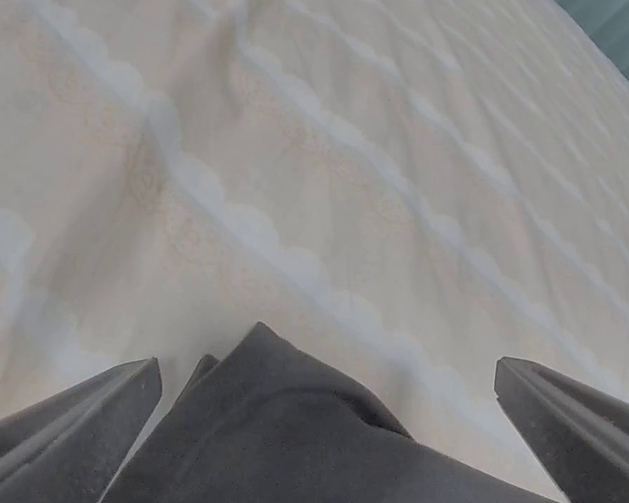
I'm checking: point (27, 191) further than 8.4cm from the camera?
Yes

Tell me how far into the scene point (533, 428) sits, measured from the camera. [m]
0.076m

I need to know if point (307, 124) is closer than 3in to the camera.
No

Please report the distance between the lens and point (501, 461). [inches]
6.1in

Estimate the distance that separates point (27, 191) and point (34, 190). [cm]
0.3cm

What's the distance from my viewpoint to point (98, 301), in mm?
110mm

